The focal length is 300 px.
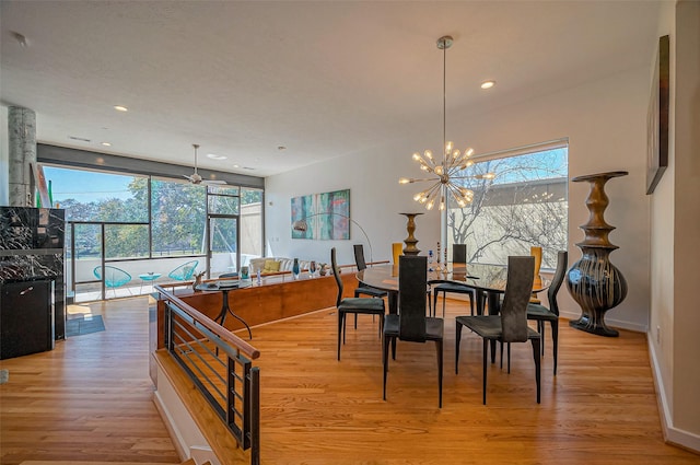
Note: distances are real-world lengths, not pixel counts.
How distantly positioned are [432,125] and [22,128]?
5.92 metres

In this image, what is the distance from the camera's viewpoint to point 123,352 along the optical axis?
3.46 m

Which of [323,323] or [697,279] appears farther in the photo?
[323,323]

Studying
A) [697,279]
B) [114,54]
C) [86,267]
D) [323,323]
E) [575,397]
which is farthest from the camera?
[86,267]

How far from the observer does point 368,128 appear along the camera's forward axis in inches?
202

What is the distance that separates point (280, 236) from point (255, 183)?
1.83 m

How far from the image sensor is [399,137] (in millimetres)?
5641

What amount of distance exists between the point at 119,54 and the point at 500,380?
4572mm

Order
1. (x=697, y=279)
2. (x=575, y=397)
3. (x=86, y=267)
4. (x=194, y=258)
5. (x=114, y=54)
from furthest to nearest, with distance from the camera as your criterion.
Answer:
(x=194, y=258), (x=86, y=267), (x=114, y=54), (x=575, y=397), (x=697, y=279)

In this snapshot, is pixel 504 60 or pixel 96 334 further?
pixel 96 334

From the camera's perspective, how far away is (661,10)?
2.35 metres

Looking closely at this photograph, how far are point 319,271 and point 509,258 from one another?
3184 mm

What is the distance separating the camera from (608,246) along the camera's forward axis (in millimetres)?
3229

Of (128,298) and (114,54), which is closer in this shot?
(114,54)

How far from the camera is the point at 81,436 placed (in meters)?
2.12

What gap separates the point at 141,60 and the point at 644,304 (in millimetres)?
6037

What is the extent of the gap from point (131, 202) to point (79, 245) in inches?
49.8

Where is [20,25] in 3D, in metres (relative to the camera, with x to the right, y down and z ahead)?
(-2.73, -1.71, 2.47)

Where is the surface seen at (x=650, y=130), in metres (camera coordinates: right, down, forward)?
(2.79, -0.94, 2.77)

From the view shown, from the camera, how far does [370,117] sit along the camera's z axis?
464cm

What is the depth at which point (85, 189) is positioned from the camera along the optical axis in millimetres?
6074

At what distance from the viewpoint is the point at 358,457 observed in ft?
5.41

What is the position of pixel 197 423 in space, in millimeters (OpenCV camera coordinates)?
(-938, 1177, 1835)
